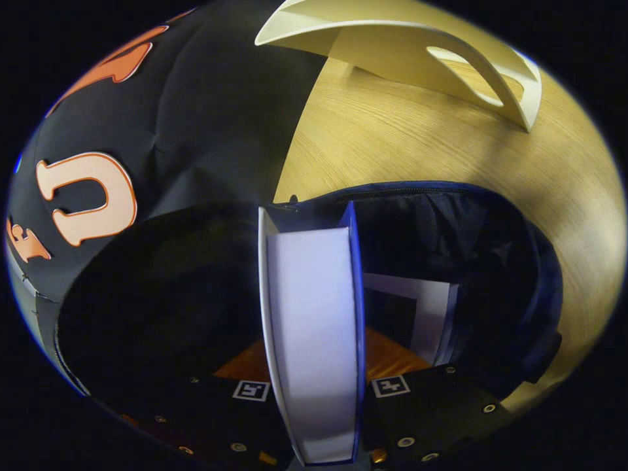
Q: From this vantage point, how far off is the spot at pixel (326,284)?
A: ~0.081 m.
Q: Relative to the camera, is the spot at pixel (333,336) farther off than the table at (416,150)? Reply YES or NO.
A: NO.
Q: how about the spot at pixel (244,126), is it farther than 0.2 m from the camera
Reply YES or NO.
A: YES.
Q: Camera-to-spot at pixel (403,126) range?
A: ~0.199 m.
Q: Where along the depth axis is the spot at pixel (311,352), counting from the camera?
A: ~0.071 m.
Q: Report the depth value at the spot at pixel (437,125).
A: ~0.159 m.
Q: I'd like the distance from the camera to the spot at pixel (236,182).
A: ~0.490 m.
